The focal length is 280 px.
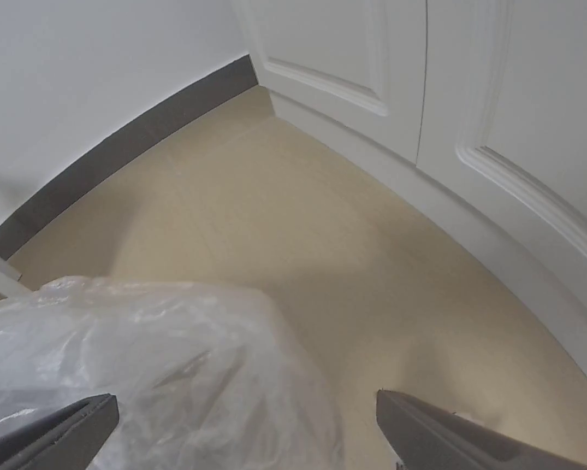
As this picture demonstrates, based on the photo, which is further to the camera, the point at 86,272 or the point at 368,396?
the point at 86,272

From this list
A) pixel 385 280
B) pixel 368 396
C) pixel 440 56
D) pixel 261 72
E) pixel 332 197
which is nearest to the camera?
pixel 440 56

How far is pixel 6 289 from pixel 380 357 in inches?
19.53

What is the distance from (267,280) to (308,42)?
34.0 cm

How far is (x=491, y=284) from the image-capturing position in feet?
1.077

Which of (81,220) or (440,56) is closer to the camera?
(440,56)

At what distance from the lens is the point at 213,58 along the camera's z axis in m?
0.658

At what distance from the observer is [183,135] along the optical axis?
69.1 centimetres

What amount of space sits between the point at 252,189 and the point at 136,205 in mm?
270

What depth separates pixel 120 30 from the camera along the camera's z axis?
486mm

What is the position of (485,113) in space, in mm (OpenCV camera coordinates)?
(172, -107, 223)

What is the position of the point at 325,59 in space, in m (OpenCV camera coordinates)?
(0.051, -0.238, 0.360)

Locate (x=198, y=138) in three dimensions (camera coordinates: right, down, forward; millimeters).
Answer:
(-230, -244, 665)

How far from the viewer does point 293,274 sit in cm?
38.8

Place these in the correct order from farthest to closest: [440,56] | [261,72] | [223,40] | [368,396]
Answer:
1. [223,40]
2. [261,72]
3. [368,396]
4. [440,56]

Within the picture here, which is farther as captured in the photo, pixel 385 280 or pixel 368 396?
pixel 385 280

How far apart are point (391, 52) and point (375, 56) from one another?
0.025m

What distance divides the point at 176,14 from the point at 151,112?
0.827 feet

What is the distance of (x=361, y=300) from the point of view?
348 millimetres

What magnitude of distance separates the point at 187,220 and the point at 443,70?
44.0 cm

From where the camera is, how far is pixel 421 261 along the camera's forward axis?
1.198 ft

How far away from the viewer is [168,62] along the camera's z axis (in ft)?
1.960

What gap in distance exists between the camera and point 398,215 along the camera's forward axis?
16.35 inches
